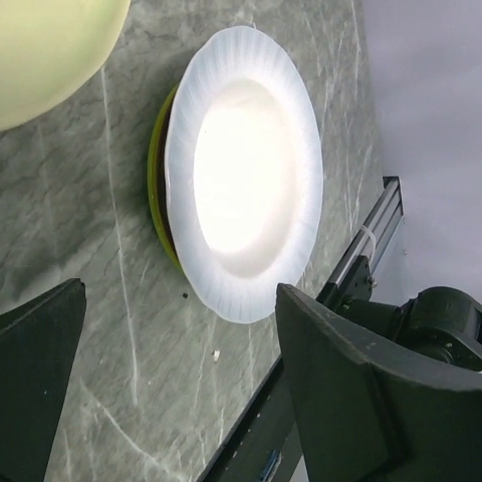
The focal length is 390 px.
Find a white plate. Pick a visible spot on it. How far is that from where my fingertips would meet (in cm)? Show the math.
Where the fingertips would meet: pixel (179, 290), depth ≈ 14.9 cm
White plate: pixel (244, 173), depth ≈ 27.8 cm
Forward = object depth − fingertip depth = 27.8 − 14.9 = 12.9 cm
Right of the fingertips ≈ 4.1 cm
Down from the fingertips ≈ -6.7 cm
Straight-line distance = √(forward² + right² + down²) = √(12.9² + 4.1² + (-6.7)²) = 15.1 cm
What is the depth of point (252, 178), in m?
0.28
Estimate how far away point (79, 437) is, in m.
0.22
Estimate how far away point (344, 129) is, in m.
0.47
